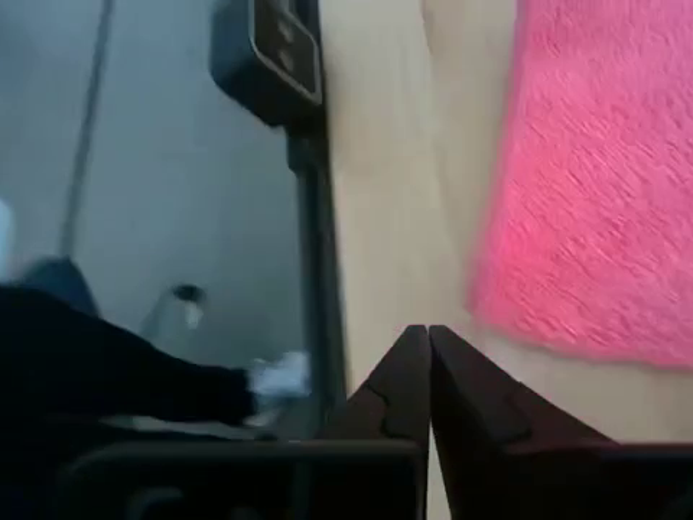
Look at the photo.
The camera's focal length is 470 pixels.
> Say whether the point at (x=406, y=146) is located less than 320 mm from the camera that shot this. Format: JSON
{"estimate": true}
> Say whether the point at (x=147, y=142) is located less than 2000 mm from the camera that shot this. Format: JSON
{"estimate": true}
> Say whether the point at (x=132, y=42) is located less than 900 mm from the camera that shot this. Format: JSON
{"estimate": false}
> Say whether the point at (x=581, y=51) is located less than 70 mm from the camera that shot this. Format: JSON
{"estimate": false}
